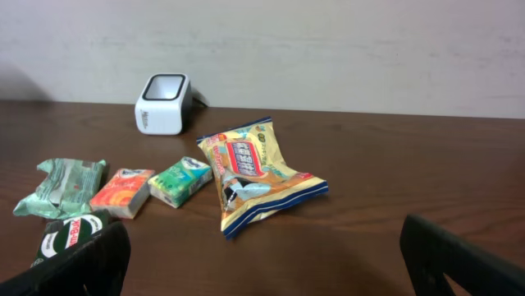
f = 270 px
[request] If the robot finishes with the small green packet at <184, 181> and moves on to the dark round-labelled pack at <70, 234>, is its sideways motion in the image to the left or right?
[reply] Left.
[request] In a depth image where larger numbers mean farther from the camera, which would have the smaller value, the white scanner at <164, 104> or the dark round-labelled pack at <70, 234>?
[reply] The dark round-labelled pack.
